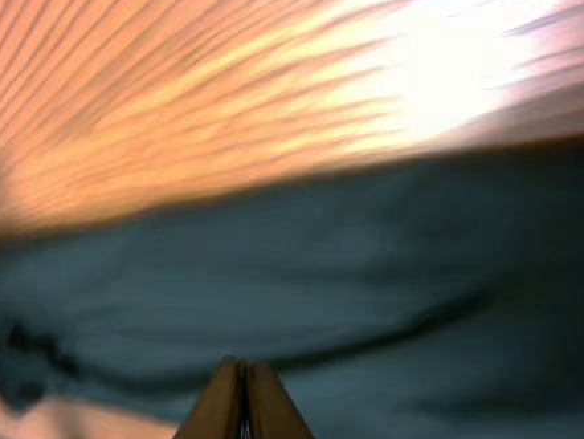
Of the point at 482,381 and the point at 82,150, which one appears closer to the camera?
the point at 482,381

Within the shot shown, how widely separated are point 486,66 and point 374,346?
11.9cm

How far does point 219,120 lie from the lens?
17.8 centimetres

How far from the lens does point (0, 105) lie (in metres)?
0.258

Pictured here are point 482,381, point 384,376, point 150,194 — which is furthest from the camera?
point 150,194

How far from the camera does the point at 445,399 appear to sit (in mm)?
184

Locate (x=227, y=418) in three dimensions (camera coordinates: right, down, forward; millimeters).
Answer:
(-10, 31, 65)

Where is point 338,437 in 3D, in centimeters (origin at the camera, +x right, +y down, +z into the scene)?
(2.4, 11.3, 22.6)

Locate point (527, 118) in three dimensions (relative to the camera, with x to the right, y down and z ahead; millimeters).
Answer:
(65, -28, 126)

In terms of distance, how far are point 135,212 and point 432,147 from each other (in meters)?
0.164

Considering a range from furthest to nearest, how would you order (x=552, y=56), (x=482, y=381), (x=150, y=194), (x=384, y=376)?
(x=150, y=194), (x=384, y=376), (x=482, y=381), (x=552, y=56)

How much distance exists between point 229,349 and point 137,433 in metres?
0.207

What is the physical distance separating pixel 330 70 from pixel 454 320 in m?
0.103

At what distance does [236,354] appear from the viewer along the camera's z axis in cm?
24.2

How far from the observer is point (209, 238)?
214mm

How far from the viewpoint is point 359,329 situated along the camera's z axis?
190 millimetres

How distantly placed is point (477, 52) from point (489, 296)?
0.273 ft

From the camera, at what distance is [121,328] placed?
0.298 meters

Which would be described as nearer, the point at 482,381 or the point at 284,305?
the point at 482,381

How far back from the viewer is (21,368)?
1.354ft

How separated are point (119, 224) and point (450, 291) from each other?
0.601 ft

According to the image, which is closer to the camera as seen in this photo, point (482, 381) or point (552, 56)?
point (552, 56)

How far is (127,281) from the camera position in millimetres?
267
